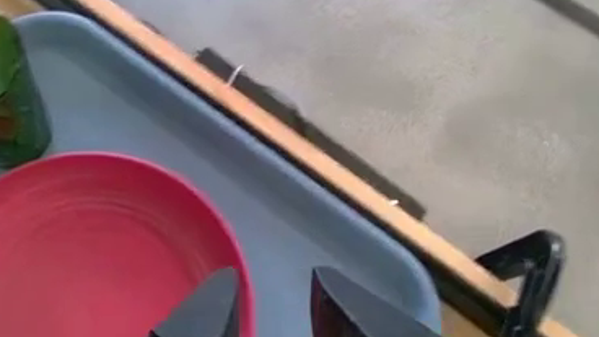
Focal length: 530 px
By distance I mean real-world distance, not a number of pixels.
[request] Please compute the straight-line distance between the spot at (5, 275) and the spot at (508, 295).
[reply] Close to 0.388 meters.
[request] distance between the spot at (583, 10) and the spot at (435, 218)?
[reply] 0.841 meters
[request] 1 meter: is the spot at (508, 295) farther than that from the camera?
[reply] No.
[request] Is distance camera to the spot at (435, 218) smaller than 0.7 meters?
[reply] No.
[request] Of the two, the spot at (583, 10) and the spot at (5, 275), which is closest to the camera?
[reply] The spot at (5, 275) sits closer.
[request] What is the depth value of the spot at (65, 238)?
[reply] I'd say 0.396 meters.
